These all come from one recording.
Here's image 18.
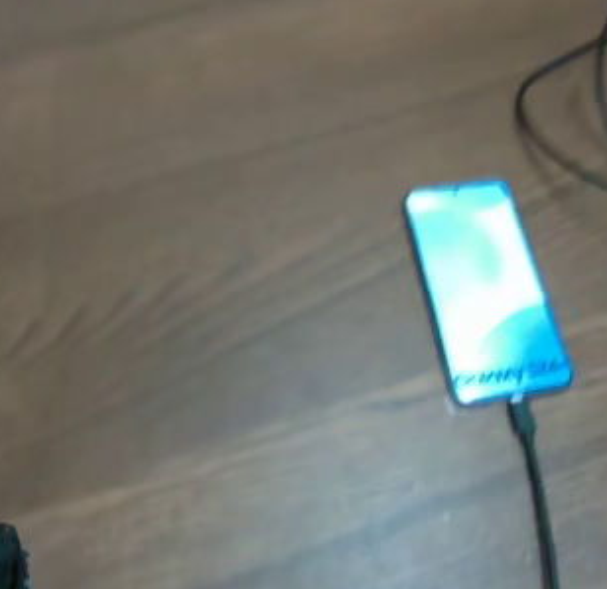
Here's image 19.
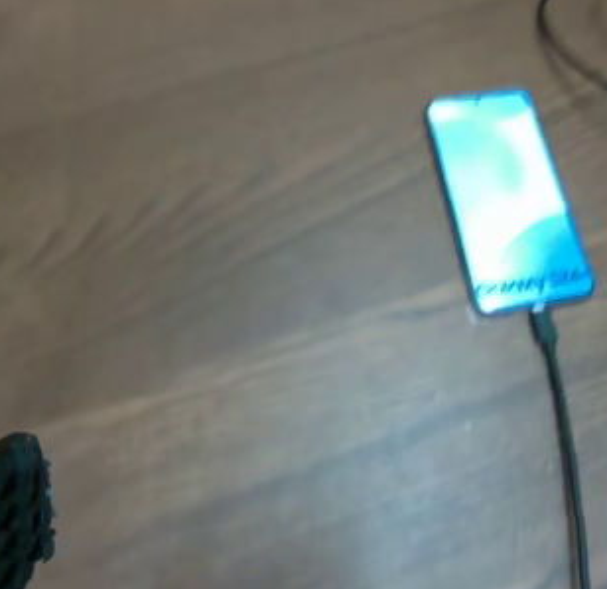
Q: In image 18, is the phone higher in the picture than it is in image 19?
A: No
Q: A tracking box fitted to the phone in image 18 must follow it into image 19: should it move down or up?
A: Up
